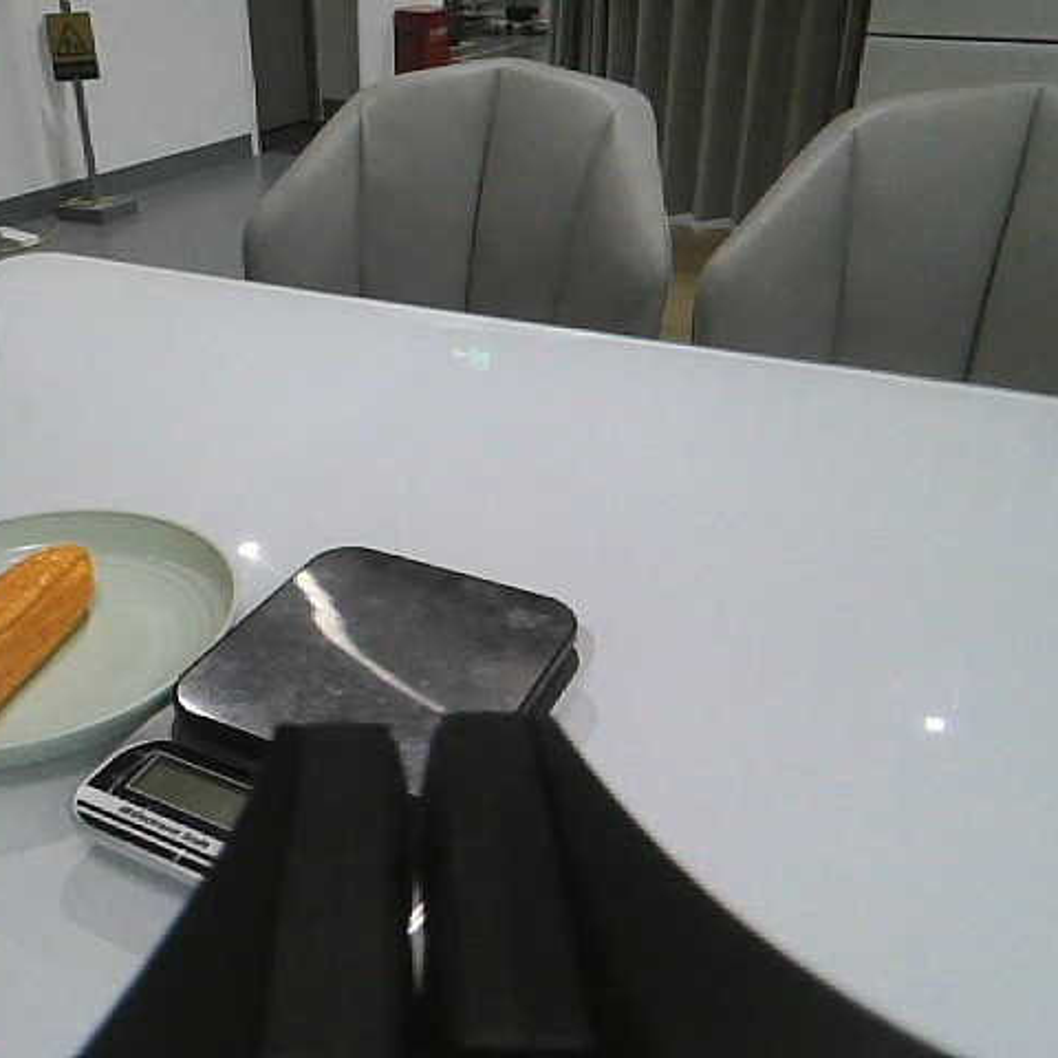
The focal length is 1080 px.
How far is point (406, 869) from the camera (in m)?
0.084
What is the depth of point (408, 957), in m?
0.073
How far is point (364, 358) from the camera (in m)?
0.878
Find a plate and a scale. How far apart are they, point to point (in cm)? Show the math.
Plate: at (162, 607), depth: about 55.2 cm
Scale: at (373, 638), depth: about 47.0 cm
Difference across the image: about 10.9 cm
Depth difference = 55.2 - 47.0 = 8.2 cm
Straight-line distance = sqrt(difference across the image^2 + depth difference^2) = sqrt(10.9^2 + 8.2^2) = 13.6 cm
